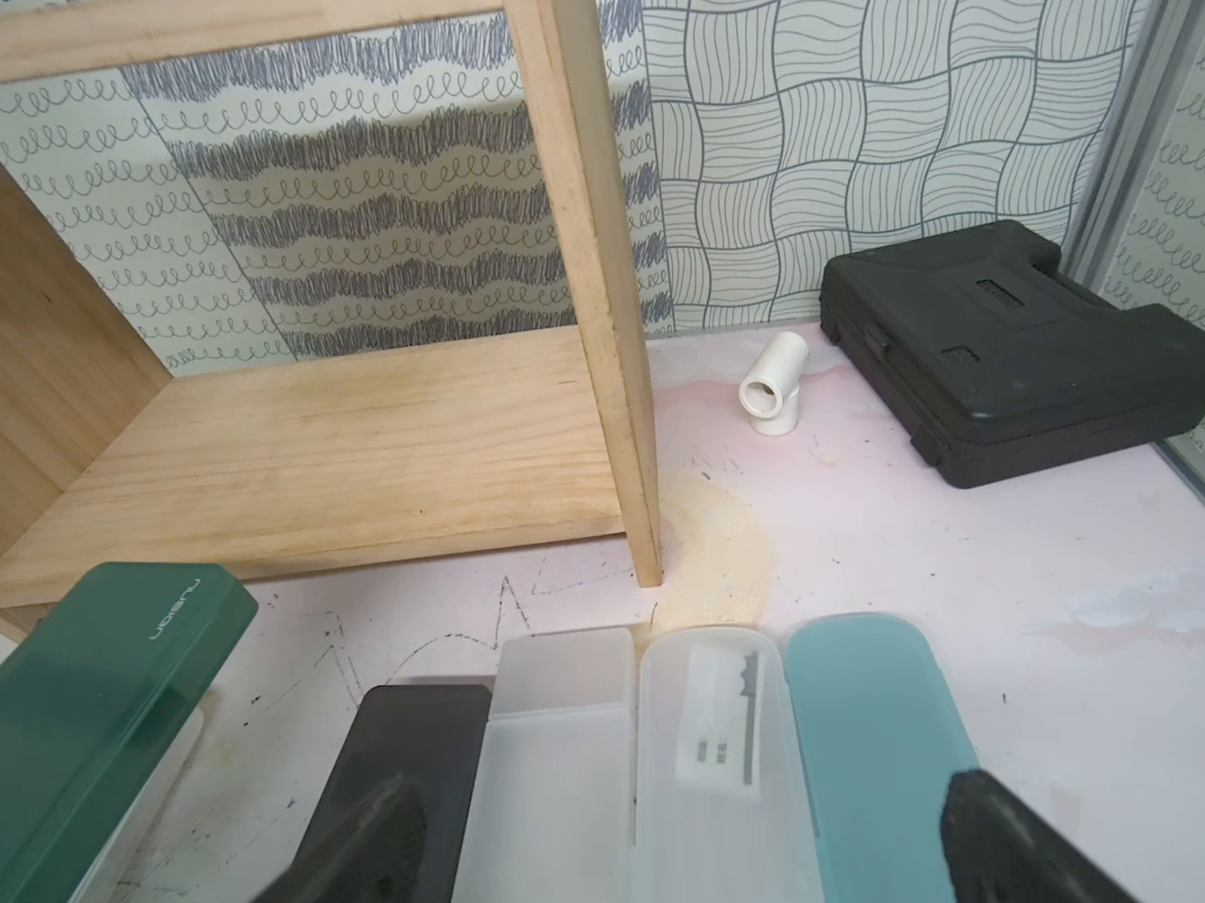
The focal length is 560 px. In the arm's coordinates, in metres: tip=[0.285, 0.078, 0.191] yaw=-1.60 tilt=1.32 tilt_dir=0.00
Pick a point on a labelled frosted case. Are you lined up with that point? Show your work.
Labelled frosted case: pixel (726, 902)
Going straight down, the gripper lands: below the picture
Offset right in the picture ≈ 0.001 m
Offset up in the picture ≈ 0.026 m
Picture right, in the arm's axes = (cos(yaw), sin(yaw)) = (cos(-1.60), sin(-1.60)) = (-0.029, -1.000)
Picture up, in the arm's axes = (-sin(yaw), cos(yaw)) = (1.000, -0.029)
Move = offset right × picture right + offset up × picture up = 0.001 × (-0.029, -1.000) + 0.026 × (1.000, -0.029) = (0.026, -0.002) m
New position = tip + move = (0.285, 0.078) + (0.026, -0.002) = (0.311, 0.076) m
Distance to move = √(0.026² + (-0.002)²) = 0.026 m
Lined up (within 0.02 m)? 0.026 ≥ 0.02, so no
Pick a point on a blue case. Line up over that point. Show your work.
Blue case: pixel (881, 733)
Going straight down, the gripper lands: below the picture
Offset right in the picture ≈ 0.077 m
Offset up in the picture ≈ 0.087 m
Picture right, in the arm's axes = (cos(yaw), sin(yaw)) = (cos(-1.60), sin(-1.60)) = (-0.029, -1.000)
Picture up, in the arm's axes = (-sin(yaw), cos(yaw)) = (1.000, -0.029)
Move = offset right × picture right + offset up × picture up = 0.077 × (-0.029, -1.000) + 0.087 × (1.000, -0.029) = (0.085, -0.080) m
New position = tip + move = (0.285, 0.078) + (0.085, -0.080) = (0.370, -0.002) m
Distance to move = √(0.085² + (-0.080)²) = 0.117 m
Already lined up (within 0.02 m)? 0.117 ≥ 0.02, so no
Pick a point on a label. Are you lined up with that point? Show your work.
Label: pixel (715, 754)
Going straight down, the gripper lands: below the picture
Offset right in the picture ≈ 0.000 m
Offset up in the picture ≈ 0.080 m
Picture right, in the arm's axes = (cos(yaw), sin(yaw)) = (cos(-1.60), sin(-1.60)) = (-0.029, -1.000)
Picture up, in the arm's axes = (-sin(yaw), cos(yaw)) = (1.000, -0.029)
Move = offset right × picture right + offset up × picture up = 0.000 × (-0.029, -1.000) + 0.080 × (1.000, -0.029) = (0.080, -0.002) m
New position = tip + move = (0.285, 0.078) + (0.080, -0.002) = (0.365, 0.076) m
Distance to move = √(0.080² + (-0.002)²) = 0.080 m
Lined up (within 0.02 m)? 0.080 ≥ 0.02, so no
